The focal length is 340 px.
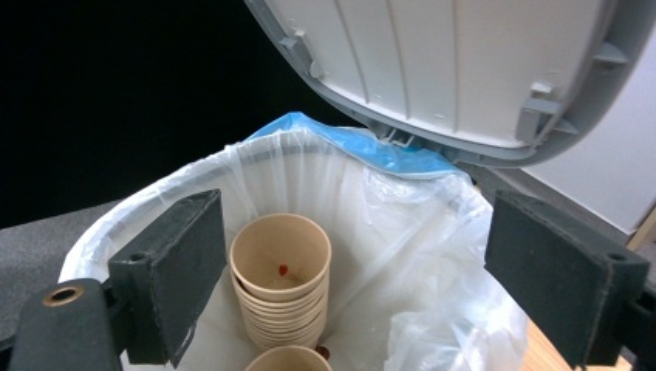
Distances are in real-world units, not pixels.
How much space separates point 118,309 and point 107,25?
624mm

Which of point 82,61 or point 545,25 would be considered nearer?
point 545,25

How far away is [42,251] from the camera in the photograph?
1174 millimetres

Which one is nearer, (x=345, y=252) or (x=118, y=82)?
(x=345, y=252)

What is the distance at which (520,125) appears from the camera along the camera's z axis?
0.158 m

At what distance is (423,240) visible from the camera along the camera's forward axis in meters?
0.226

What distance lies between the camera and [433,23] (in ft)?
0.513

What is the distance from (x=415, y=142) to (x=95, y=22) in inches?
22.00

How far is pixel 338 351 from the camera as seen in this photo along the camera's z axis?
30.0cm

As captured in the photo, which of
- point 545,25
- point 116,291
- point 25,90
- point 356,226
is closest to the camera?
point 116,291

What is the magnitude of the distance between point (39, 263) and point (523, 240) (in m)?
1.495

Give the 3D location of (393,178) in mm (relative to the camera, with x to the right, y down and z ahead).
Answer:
(46, -5, 232)

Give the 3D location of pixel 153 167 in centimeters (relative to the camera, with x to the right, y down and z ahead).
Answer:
(-34.9, -3.5, 67.4)

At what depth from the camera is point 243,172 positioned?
25.2 cm

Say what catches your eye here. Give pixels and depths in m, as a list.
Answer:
- raised lid [463, 62]: 0.160 m

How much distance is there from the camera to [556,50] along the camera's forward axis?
0.409 ft

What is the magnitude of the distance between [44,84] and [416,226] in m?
0.603

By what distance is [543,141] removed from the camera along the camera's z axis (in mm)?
156
